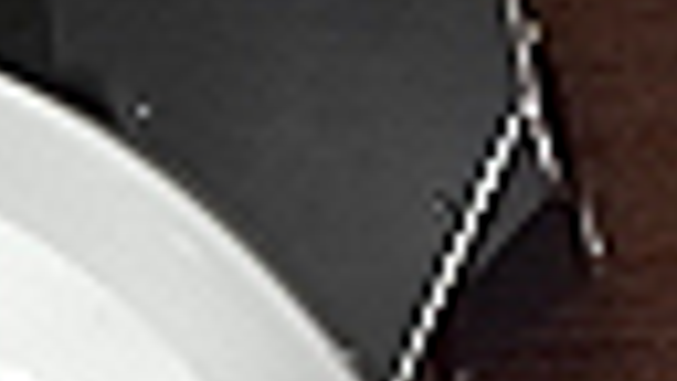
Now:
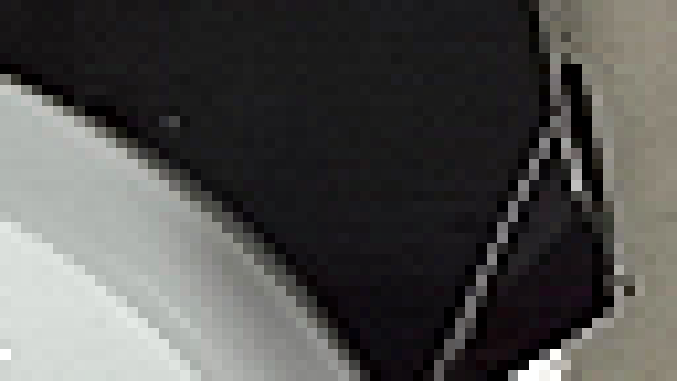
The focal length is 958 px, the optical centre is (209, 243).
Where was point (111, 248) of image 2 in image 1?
moved
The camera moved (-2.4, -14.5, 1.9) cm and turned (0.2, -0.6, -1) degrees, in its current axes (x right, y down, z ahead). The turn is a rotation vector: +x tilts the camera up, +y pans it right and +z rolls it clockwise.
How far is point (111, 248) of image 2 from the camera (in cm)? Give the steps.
Same point in image 1: it moved, so can't triangulate
Estimated depth ≈ 12.8 cm
